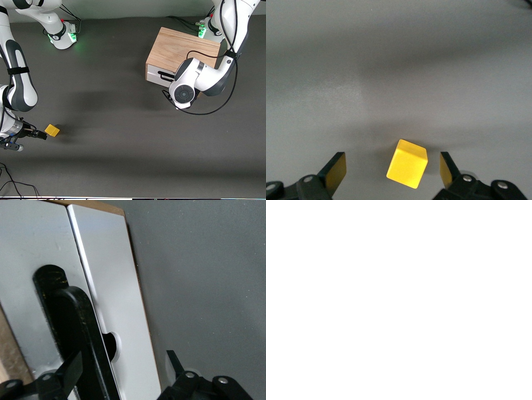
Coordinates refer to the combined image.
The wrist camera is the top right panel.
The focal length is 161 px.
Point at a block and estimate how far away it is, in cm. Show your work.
Pixel: (407, 163)
Edges: (400, 183), (415, 145)
Apparent size = √((415 − 400)² + (183 − 145)²) = 41 px
Real size ≈ 6.3 cm
Depth = focal length × real size ÷ apparent size = 161 × 6.3 ÷ 41 = 24.7 cm
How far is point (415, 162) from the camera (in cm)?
23.1
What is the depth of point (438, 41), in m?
0.273
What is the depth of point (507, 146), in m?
0.274
